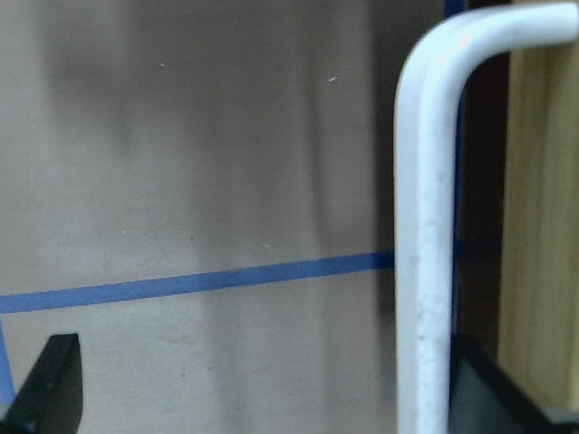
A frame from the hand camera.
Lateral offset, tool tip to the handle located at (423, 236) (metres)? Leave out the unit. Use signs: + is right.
0.044
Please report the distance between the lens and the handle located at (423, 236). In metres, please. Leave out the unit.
0.149
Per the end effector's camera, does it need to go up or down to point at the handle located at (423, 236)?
up
